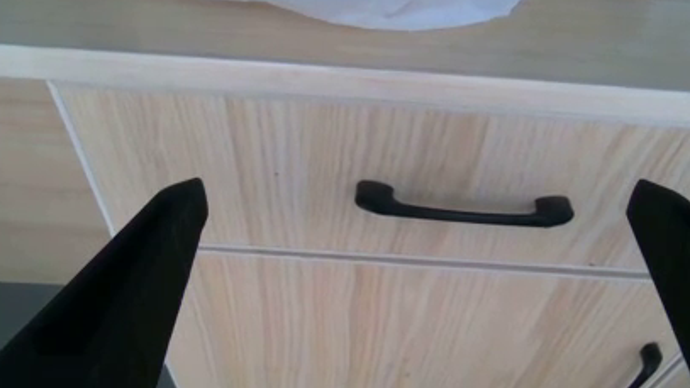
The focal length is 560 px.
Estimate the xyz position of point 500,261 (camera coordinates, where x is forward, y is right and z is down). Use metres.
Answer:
(0.373, 0.108, 0.047)

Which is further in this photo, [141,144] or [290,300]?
[290,300]

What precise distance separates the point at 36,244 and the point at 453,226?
1.053 metres

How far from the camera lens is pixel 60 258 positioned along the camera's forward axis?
1173mm

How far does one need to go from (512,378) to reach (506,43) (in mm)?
326

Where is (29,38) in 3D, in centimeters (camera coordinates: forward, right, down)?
(28.3, -15.2, -7.5)

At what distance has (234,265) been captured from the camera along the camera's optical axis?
1.297ft

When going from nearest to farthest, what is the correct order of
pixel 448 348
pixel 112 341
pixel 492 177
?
pixel 112 341, pixel 492 177, pixel 448 348

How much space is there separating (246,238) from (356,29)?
0.156 meters

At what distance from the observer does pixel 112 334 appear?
0.273ft

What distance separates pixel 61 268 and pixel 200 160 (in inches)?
40.37

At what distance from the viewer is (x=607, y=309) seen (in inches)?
16.03

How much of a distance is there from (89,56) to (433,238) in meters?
0.220

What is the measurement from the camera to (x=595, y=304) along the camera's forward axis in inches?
15.85

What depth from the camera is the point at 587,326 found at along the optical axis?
426 mm

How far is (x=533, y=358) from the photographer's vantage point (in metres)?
0.465

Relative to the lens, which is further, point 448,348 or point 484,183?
point 448,348

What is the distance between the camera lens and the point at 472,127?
0.295m

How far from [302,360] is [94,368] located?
429 mm

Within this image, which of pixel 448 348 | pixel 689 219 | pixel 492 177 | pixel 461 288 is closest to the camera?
pixel 689 219

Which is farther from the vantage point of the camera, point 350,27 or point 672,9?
point 672,9

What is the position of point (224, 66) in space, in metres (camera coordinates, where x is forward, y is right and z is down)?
(0.275, -0.057, -0.061)

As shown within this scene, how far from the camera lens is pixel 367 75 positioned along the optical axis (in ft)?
0.894
